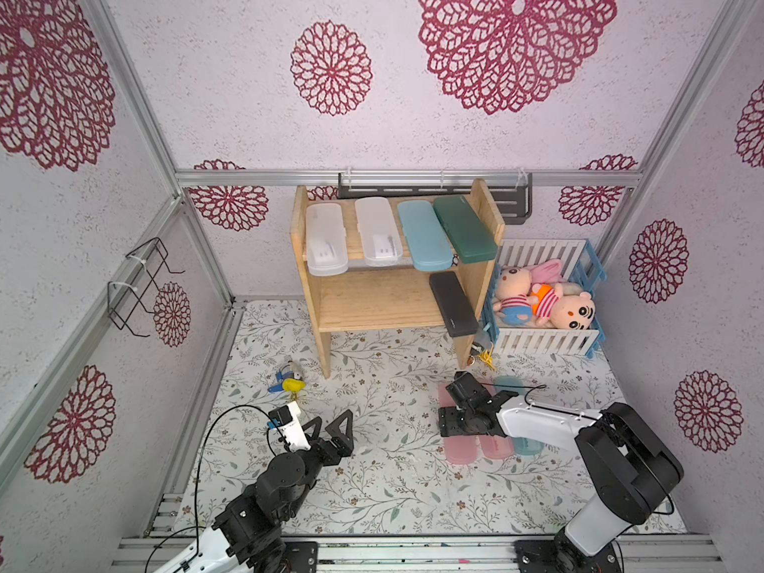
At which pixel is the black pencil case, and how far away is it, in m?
(456, 313), 0.890 m
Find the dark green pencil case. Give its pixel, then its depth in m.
(472, 243), 0.720 m
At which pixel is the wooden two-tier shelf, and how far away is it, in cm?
(481, 198), 78.5 cm
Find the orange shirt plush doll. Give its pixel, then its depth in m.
(550, 307), 1.052 m
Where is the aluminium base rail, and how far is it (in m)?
(344, 563), 0.765 m
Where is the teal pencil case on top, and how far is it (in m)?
(429, 246), 0.708 m
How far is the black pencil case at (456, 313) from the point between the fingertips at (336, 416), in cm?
37.0
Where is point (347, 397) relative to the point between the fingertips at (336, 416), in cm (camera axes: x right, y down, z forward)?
-0.3, 0.1, 23.7
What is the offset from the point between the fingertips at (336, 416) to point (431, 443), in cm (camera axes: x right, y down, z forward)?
21.6, 10.1, 15.0
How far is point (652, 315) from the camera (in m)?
0.957
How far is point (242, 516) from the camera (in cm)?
58.2
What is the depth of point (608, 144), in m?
0.916
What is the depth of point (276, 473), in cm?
56.8
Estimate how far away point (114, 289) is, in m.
0.735
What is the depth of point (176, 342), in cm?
99.5
